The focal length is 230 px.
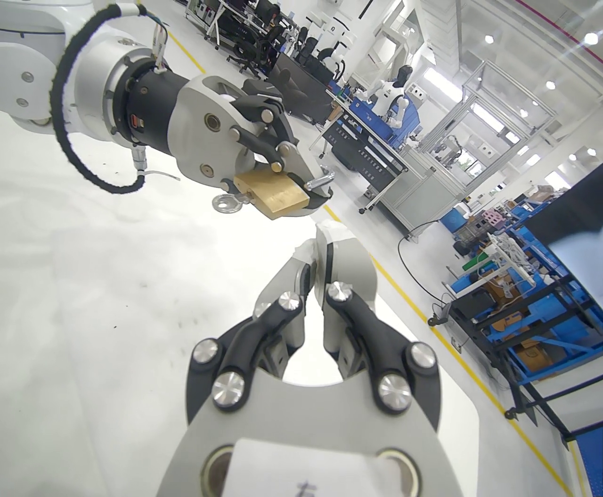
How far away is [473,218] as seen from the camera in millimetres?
4697

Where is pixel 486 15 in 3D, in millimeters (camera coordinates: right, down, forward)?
(3622, -4339, 3954)

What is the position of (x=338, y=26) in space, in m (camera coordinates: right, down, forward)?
(0.600, -3.592, 3.702)

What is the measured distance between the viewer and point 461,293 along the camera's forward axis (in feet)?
8.639

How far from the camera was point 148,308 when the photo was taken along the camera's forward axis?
0.818 feet

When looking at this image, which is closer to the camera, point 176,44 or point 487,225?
point 176,44

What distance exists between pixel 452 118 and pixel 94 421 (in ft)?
11.412

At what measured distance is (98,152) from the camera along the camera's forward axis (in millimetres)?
342

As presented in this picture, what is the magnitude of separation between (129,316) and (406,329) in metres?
0.515

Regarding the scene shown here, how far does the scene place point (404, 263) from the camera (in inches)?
99.27

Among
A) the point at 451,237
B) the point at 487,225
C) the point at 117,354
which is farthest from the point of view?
the point at 451,237

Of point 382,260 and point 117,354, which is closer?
point 117,354

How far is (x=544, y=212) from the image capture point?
4.794ft

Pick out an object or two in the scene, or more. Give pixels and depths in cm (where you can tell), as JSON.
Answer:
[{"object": "brass padlock", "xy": [272, 193], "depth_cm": 17.2}, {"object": "silver shackle", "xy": [324, 178], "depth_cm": 17.8}, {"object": "silver key", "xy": [224, 203]}]

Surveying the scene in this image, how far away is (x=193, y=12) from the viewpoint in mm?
4111

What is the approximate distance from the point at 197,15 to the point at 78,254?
6.052 metres

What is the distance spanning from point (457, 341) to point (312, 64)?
14.592ft

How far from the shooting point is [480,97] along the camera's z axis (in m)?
2.527
